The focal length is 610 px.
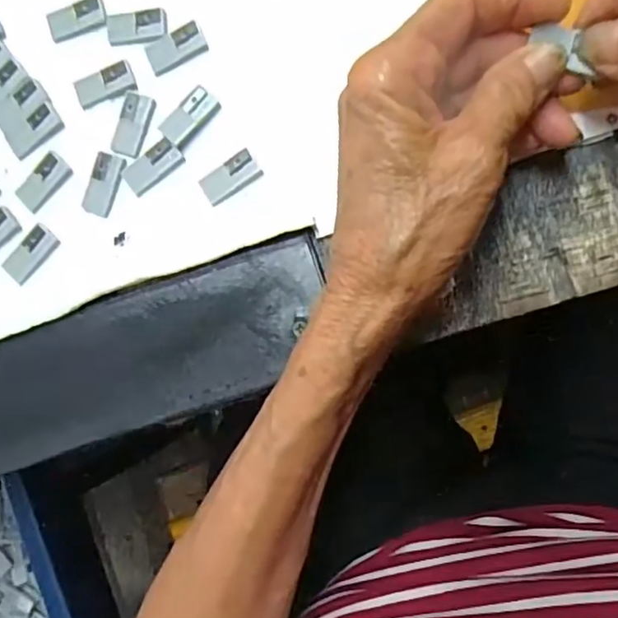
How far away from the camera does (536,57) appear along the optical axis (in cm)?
20.7

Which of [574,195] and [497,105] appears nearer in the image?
[497,105]

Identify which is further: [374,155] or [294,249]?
[294,249]

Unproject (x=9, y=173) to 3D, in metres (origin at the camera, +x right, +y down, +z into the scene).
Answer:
(-0.141, -0.064, 0.281)

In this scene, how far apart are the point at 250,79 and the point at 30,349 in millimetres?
155

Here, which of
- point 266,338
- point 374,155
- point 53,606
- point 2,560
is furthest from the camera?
point 2,560

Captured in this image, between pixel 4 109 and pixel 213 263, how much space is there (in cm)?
12.6

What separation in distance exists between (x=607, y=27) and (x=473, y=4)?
4.6 cm

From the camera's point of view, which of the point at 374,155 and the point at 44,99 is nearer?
the point at 374,155

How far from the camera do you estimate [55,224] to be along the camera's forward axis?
10.94 inches

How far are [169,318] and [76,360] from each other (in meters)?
0.046

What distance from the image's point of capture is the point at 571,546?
28.2cm

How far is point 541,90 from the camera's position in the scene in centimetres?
20.8

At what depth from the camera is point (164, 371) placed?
0.260m

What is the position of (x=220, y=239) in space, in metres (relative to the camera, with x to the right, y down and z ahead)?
(-0.038, -0.030, 0.262)

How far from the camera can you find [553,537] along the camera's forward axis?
287 millimetres

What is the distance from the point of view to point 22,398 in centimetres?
26.8

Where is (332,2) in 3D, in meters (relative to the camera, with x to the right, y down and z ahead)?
(0.010, -0.134, 0.271)

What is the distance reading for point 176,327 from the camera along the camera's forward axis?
0.259 metres

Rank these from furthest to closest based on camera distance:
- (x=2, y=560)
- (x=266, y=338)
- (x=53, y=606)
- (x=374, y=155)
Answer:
1. (x=2, y=560)
2. (x=53, y=606)
3. (x=266, y=338)
4. (x=374, y=155)

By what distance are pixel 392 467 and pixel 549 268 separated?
18.6 centimetres

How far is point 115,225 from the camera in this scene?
0.901 feet

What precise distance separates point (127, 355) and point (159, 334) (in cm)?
1.7
